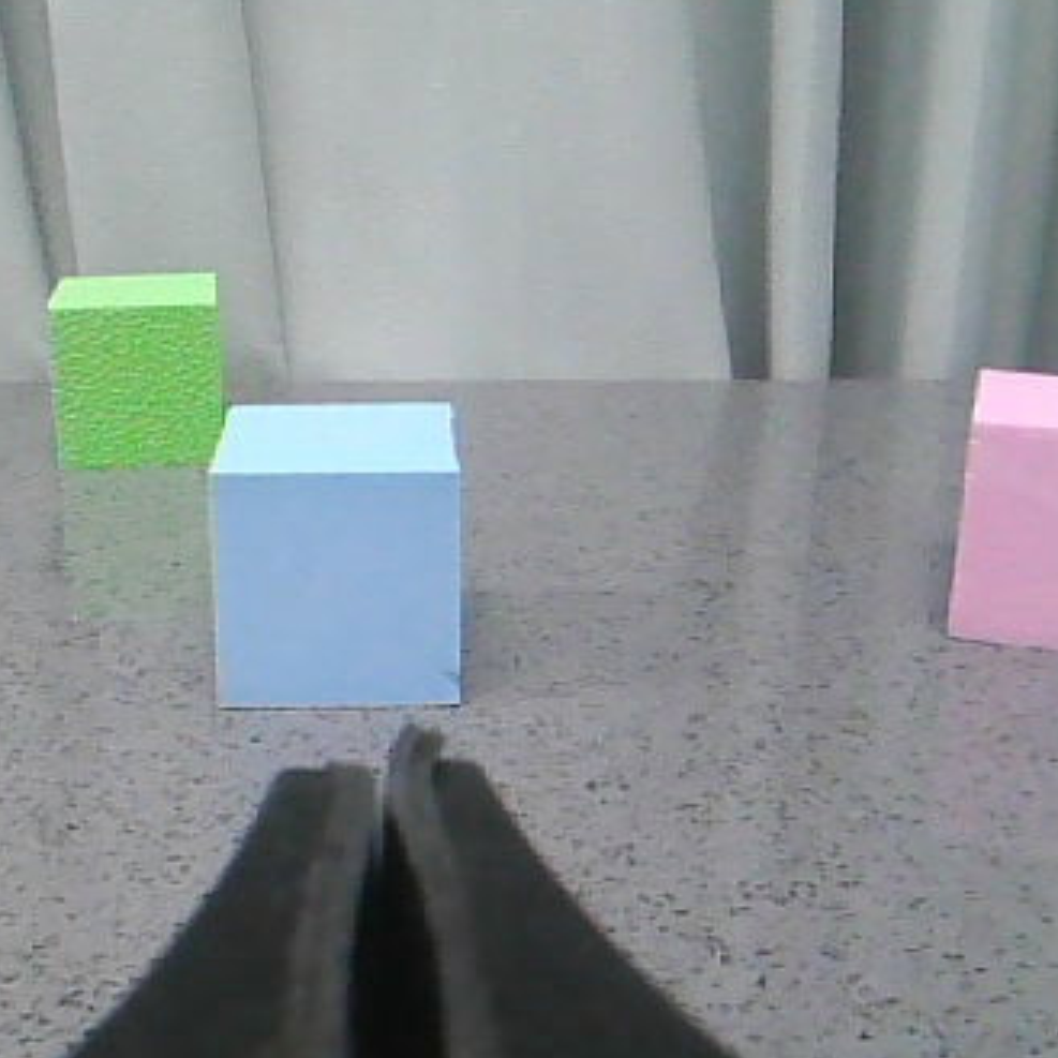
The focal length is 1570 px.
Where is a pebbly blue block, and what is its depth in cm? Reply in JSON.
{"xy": [332, 500], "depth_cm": 36.9}
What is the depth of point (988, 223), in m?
0.692
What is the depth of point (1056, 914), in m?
0.297
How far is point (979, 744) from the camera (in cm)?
36.2
